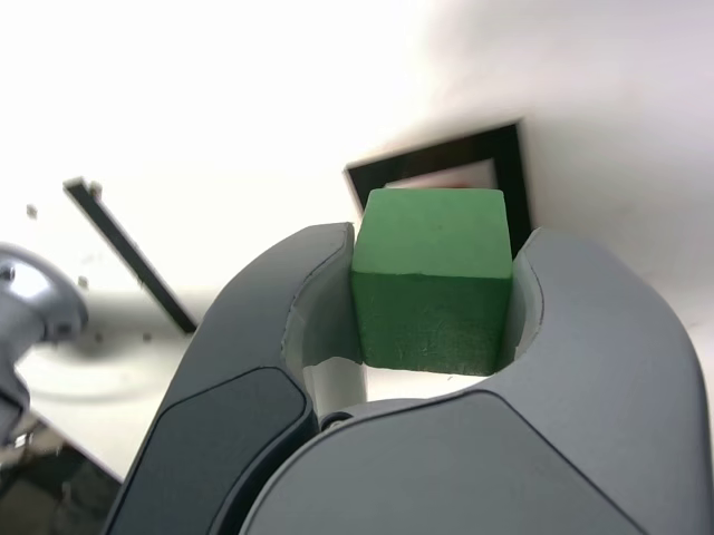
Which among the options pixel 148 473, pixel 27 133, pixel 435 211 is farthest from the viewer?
pixel 27 133

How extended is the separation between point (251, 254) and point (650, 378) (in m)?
0.269

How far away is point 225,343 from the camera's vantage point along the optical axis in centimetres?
8.1

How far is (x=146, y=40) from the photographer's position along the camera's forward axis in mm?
223

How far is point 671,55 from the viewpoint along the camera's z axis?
0.631 ft

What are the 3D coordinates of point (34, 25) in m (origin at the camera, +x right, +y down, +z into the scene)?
(-0.168, -0.128, 0.227)

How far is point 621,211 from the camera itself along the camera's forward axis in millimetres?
242

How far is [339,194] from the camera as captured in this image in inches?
10.38

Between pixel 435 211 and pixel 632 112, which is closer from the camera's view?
pixel 435 211

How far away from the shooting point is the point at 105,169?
0.278m

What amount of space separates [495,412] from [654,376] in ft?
0.080

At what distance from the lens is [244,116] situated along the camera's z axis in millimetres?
241

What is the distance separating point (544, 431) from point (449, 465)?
0.014 m

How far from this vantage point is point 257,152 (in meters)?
0.254

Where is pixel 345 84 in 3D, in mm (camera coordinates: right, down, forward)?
(-4, -94, 222)

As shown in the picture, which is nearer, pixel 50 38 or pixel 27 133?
pixel 50 38

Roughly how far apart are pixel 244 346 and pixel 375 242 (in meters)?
0.044

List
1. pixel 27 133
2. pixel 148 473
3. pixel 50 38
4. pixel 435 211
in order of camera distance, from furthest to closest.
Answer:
pixel 27 133 → pixel 50 38 → pixel 435 211 → pixel 148 473

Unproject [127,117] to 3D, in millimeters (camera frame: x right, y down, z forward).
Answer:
(-132, -88, 252)

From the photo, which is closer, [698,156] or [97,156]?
[698,156]

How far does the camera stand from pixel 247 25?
21.1 centimetres

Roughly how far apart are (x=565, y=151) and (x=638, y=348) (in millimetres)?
189

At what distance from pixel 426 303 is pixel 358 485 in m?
0.057
